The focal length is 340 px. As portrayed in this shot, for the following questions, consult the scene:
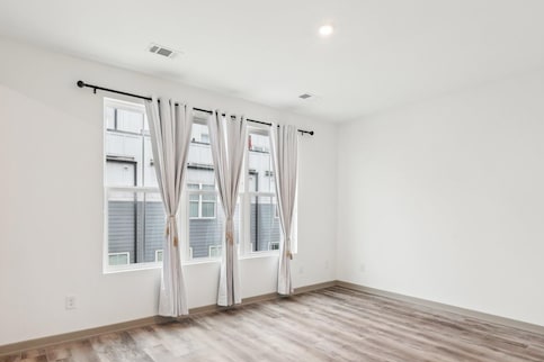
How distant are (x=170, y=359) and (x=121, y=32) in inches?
110

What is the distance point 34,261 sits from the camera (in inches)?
117

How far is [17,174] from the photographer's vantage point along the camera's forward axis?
295cm

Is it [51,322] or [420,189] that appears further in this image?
[420,189]

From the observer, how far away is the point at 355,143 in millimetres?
5586

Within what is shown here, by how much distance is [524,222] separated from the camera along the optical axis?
12.3 feet

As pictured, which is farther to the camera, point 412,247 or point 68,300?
point 412,247

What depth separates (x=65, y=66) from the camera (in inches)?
130

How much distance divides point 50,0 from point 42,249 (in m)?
2.05

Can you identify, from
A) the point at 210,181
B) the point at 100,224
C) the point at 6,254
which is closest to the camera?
the point at 6,254

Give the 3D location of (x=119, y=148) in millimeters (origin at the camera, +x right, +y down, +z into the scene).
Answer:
(-1658, -343, 3696)

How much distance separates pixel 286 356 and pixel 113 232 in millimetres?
2175

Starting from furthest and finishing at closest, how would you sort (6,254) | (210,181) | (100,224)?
(210,181) > (100,224) > (6,254)

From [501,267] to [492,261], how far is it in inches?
4.0

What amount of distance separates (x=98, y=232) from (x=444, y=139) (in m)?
4.24

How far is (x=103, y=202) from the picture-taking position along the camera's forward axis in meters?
3.40

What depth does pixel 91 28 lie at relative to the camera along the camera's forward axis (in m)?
2.87

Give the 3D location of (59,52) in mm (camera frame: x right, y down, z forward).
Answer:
(-2009, -1208, 3242)

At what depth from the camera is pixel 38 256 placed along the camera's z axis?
299cm

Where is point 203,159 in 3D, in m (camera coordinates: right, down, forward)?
(-0.87, -0.27, 4.30)

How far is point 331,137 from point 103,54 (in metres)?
3.63

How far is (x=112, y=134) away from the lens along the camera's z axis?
365 centimetres
